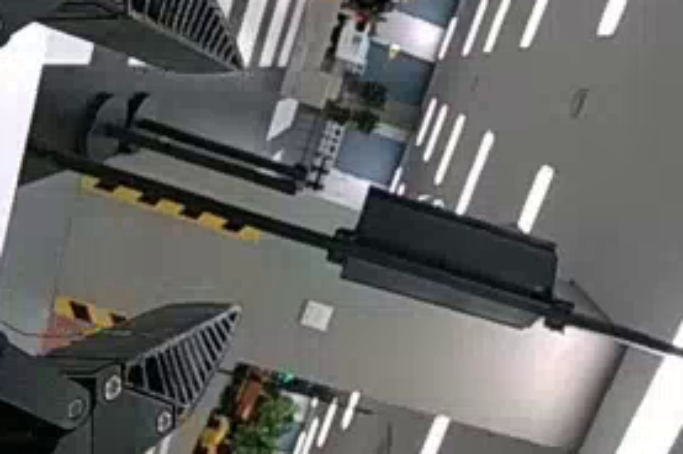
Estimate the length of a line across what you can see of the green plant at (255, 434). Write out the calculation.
True size ~ 72.2 cm
Edge pixels: (240, 426), (277, 446)
Apparent size = sqrt((277 - 240)**2 + (446 - 426)**2) = 42 px
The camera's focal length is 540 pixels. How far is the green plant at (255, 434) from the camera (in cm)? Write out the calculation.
Distance from the camera = focal length * true size / apparent size = 540 * 72.2 / 42 = 928.3 cm
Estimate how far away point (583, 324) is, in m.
1.796
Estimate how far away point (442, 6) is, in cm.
1154.3
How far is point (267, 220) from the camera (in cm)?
165.8
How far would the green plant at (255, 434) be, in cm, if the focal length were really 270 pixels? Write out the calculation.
Distance from the camera = focal length * true size / apparent size = 270 * 72.2 / 42 = 464.1 cm
